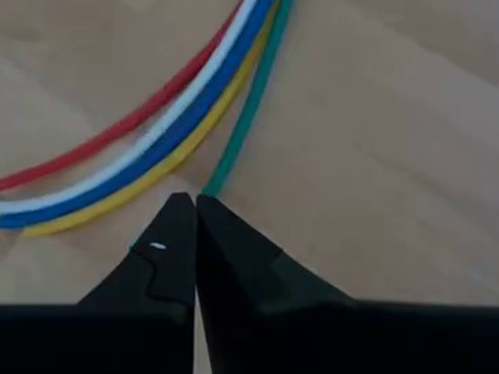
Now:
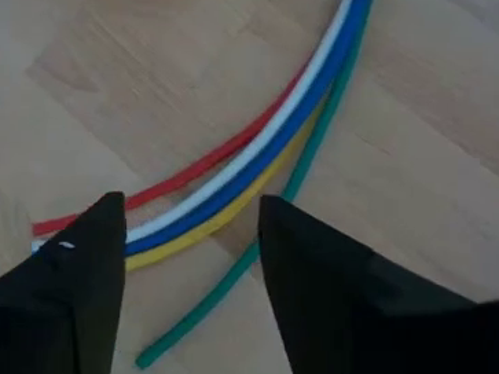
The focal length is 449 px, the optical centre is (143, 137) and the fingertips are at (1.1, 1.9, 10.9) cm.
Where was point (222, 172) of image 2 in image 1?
[173, 105]
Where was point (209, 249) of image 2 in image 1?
[172, 184]
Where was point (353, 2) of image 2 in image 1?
out of view
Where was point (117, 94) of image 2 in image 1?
[62, 40]
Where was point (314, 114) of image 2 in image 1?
[263, 33]
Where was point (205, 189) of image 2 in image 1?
[156, 128]
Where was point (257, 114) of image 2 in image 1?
[206, 42]
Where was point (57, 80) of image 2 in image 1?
[0, 36]
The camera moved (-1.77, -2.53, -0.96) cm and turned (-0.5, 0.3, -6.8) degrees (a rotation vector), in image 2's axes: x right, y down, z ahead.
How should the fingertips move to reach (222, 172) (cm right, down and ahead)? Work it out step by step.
Match in image 1: (173, 105)
Lens distortion: small
With the camera's turn undone = (173, 105) rotated by (0.5, -0.3, 6.8) degrees = (174, 105)
Parallax in y = 105 - 172 = -67 px
Pixels from centre = 105 - 137 = -32 px
Depth = (focal length × move down - pixels from centre × move ahead) / parallax = (449 × (-2.53) - (-32) × (-0.96)) / (-67) = (-1135.97 - 30.72) / (-67) = -1166.69 / (-67) = 17.4 cm
Right of the camera = (x - centre x) × depth / focal length = (222 - 143) × 17.4 / 449 = 3.1 cm
Down from the camera = (y - centre y) × depth / focal length = (172 - 137) × 17.4 / 449 = 1.4 cm
Offset = (right, down, depth) - fingertips = (3.1, 1.4, 17.4) - (1.1, 1.9, 10.9) = (2.0, -0.5, 6.5) cm
If I closed now, would that point be between the fingertips? no
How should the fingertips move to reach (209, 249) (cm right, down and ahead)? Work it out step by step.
Match in image 1: (172, 184)
Lens distortion: small
With the camera's turn undone = (172, 184) rotated by (0.5, -0.3, 6.8) degrees = (164, 183)
Parallax in y = 183 - 249 = -66 px
Pixels from centre = 183 - 137 = 46 px
Depth = (focal length × move down - pixels from centre × move ahead) / parallax = (449 × (-2.53) - 46 × (-0.96)) / (-66) = (-1135.97 - (-44.16)) / (-66) = -1091.81 / (-66) = 16.5 cm
Right of the camera = (x - centre x) × depth / focal length = (209 - 143) × 16.5 / 449 = 2.4 cm
Down from the camera = (y - centre y) × depth / focal length = (249 - 137) × 16.5 / 449 = 4.1 cm
Offset = (right, down, depth) - fingertips = (2.4, 4.1, 16.5) - (1.1, 1.9, 10.9) = (1.3, 2.2, 5.6) cm
If I closed now, would that point be between the fingertips? no
